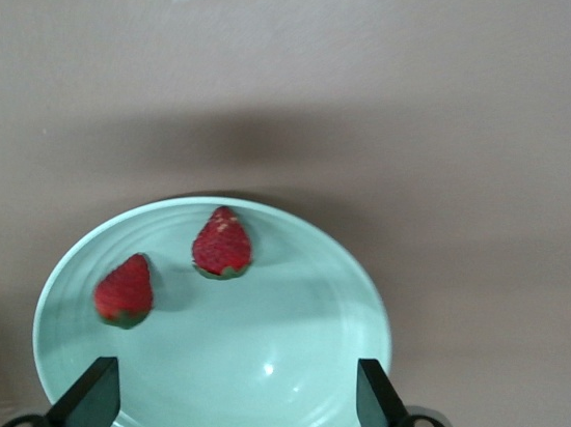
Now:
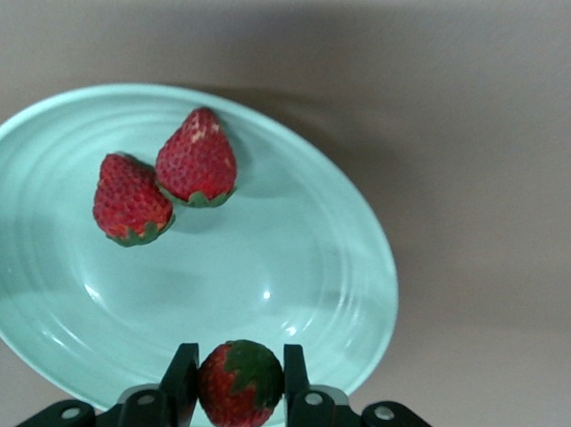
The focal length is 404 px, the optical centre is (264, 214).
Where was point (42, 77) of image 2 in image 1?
[94, 202]
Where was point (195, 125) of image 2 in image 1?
[219, 220]
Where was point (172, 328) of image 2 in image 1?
[210, 390]
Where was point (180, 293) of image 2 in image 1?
[214, 357]
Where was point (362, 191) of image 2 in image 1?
[345, 247]
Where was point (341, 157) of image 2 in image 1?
[324, 224]
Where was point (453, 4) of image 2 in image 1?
[378, 113]
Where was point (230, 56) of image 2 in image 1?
[234, 167]
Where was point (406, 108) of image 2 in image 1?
[363, 183]
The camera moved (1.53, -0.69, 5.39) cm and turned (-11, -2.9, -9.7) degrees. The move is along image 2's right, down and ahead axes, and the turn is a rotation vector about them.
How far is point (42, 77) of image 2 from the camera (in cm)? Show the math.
In image 1: (94, 202)
Lens distortion: small
With the camera's turn undone = (94, 202) rotated by (11, 2.9, 9.7) degrees = (124, 97)
Shift in x = 124 - 42 = 82 px
Pixels from centre = 124 - 264 = -140 px
Depth = (focal length * move right - pixels from centre * move ahead) / shift = (404 * 1.53 - (-140) * 5.39) / 82 = (618.12 - (-754.6)) / 82 = 1372.72 / 82 = 16.7 cm
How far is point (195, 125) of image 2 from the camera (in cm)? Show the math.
In image 1: (219, 220)
Lens distortion: small
With the camera's turn undone = (219, 220) rotated by (11, 2.9, 9.7) degrees = (245, 136)
Shift in x = 245 - 195 = 50 px
Pixels from centre = 245 - 264 = -19 px
Depth = (focal length * move right - pixels from centre * move ahead) / shift = (404 * 1.53 - (-19) * 5.39) / 50 = (618.12 - (-102.41)) / 50 = 720.53 / 50 = 14.4 cm
